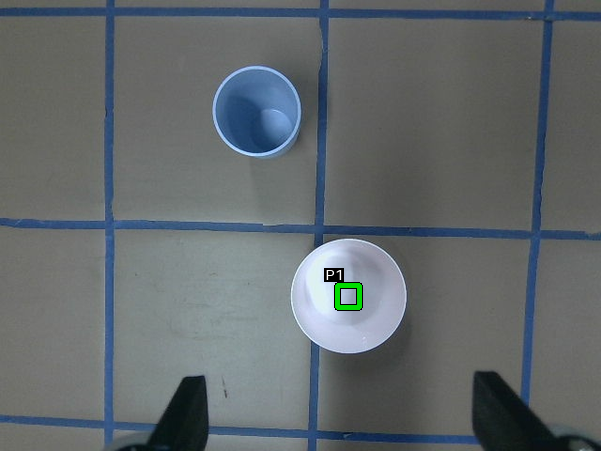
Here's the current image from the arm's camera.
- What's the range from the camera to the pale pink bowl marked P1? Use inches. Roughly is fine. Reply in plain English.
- The camera is separated from the pale pink bowl marked P1 by 19in.
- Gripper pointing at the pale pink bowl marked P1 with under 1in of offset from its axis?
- no
